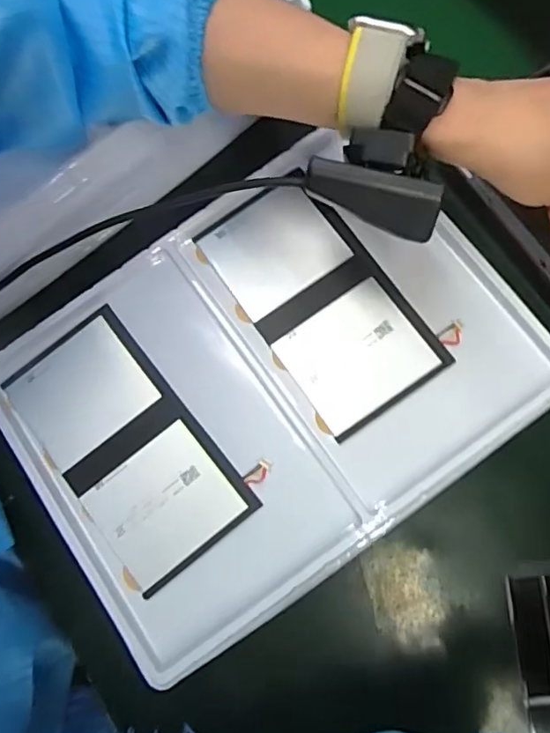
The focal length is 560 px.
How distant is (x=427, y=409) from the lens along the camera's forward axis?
35.6cm

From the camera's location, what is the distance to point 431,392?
35.9cm

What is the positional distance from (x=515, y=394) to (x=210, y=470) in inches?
7.81

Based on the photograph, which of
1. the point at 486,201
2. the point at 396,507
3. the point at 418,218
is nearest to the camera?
the point at 418,218

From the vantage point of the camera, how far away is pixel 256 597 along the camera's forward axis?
1.121ft

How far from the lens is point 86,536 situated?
1.189 ft

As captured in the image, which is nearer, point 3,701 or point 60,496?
point 3,701

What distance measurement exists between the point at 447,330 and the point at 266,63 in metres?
0.194

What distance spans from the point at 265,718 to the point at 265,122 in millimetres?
416

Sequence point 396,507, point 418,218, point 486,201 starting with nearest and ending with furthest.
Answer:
point 418,218
point 396,507
point 486,201

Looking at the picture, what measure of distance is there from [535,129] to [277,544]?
0.272 metres

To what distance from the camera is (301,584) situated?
343 mm

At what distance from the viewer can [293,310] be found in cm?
37.8

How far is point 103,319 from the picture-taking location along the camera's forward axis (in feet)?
1.280

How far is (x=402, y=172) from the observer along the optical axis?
0.281 m

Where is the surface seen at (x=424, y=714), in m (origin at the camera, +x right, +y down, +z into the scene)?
(0.090, 0.210, 0.337)

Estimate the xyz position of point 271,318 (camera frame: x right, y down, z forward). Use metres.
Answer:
(-0.002, -0.032, 0.379)

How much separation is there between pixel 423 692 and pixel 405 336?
22.2 centimetres

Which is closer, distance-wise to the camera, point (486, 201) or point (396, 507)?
point (396, 507)

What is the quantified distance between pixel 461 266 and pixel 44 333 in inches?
11.31

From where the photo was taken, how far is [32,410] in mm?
381

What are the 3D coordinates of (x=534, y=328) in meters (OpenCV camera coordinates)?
(0.166, -0.025, 0.360)
